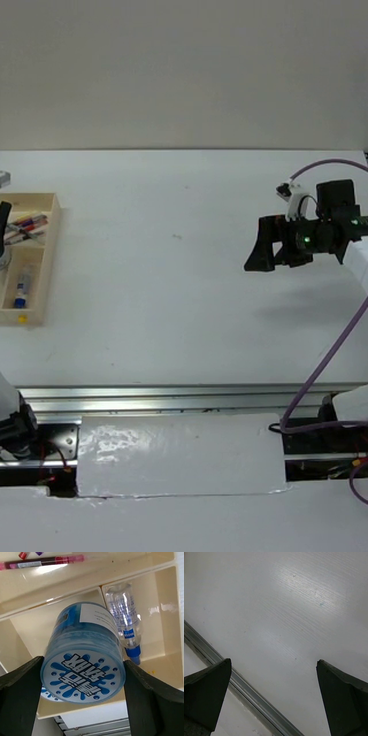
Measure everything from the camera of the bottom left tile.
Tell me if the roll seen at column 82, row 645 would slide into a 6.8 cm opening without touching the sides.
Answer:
Yes
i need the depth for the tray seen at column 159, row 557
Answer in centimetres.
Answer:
The tray seen at column 159, row 557 sits about 18.9 cm away.
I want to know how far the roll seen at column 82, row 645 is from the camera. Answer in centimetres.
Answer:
The depth is 11.6 cm.
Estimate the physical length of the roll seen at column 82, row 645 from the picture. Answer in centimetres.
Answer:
Maybe 9.1 cm.
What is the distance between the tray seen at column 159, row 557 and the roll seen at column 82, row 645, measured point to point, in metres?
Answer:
About 0.141 m.
